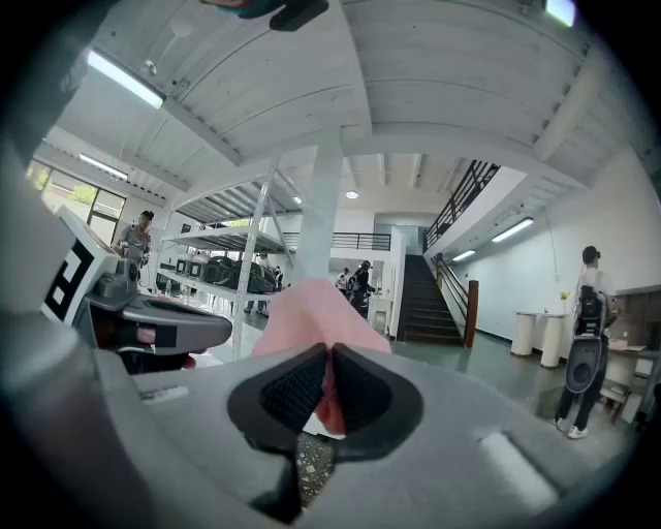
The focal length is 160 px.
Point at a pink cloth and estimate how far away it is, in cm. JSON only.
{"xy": [311, 313], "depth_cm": 12.0}
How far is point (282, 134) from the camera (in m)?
1.53
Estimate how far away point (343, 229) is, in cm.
678.5
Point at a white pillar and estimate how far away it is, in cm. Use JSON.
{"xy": [313, 252], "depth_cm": 122.8}
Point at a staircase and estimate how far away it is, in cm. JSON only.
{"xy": [426, 320], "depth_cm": 292.7}
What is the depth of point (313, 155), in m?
1.58
